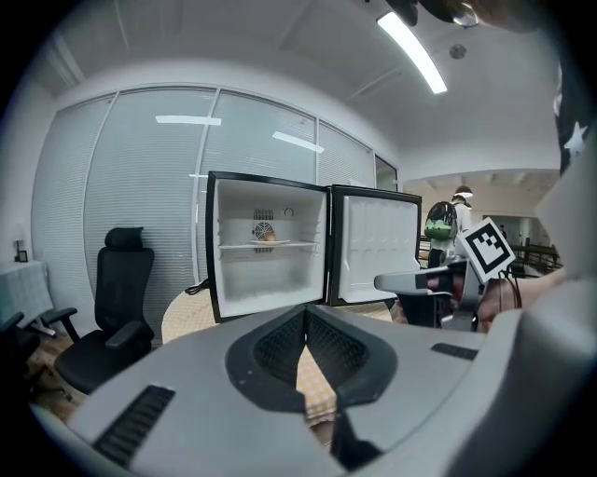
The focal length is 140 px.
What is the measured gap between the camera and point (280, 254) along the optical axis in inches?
26.36

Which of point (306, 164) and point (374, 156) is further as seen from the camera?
point (374, 156)

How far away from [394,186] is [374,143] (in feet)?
3.218

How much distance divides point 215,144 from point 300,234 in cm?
104.6

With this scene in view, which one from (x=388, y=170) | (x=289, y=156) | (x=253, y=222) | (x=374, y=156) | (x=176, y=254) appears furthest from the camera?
(x=388, y=170)

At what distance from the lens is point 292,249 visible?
69.8 cm

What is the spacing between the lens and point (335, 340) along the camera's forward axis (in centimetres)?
7.4

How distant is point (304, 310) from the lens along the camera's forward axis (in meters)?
0.101

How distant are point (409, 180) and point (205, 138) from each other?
3352mm

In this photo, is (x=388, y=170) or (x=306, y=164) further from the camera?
(x=388, y=170)

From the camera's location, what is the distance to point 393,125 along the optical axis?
7.332 feet

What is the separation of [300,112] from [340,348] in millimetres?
1895

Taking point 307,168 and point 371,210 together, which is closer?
point 371,210

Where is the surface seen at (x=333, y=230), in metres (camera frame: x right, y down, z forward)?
(0.116, -0.027, 0.491)

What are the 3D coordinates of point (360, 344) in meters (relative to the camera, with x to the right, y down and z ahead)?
(0.030, 0.054, 0.058)

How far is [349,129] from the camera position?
1619 mm

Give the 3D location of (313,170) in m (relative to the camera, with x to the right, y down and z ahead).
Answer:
(0.139, -0.717, 1.391)

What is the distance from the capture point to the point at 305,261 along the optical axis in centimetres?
64.2

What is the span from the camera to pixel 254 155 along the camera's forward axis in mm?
1087

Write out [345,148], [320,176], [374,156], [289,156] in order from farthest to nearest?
1. [374,156]
2. [345,148]
3. [320,176]
4. [289,156]

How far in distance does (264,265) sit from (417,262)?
679 millimetres

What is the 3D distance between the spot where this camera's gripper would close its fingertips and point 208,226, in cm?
36.6

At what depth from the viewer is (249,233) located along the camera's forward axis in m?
0.597

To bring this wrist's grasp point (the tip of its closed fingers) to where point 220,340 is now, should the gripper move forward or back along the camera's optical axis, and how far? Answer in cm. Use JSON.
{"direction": "back", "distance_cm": 5.1}

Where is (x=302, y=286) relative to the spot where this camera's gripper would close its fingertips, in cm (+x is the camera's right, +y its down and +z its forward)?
(0.2, 17.1, 52.2)

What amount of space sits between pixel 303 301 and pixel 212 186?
49.1 centimetres

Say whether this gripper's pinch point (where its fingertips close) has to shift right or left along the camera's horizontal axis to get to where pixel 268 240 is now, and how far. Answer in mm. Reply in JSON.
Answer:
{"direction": "left", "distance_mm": 124}
